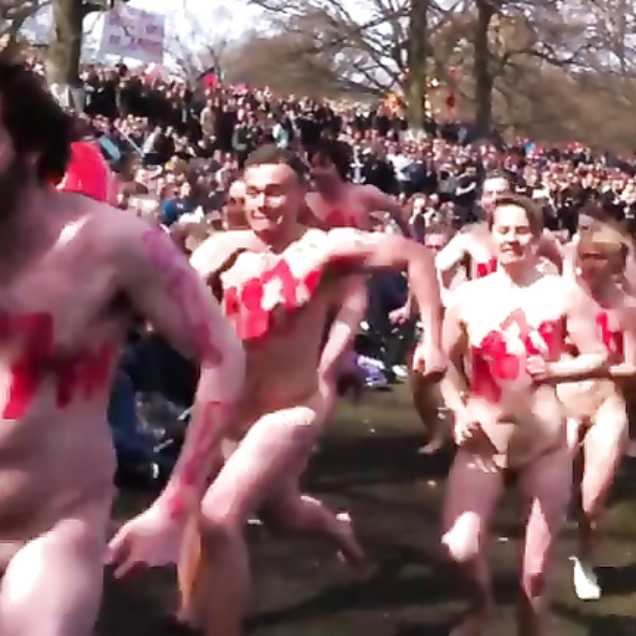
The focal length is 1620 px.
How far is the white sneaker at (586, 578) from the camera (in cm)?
798.8
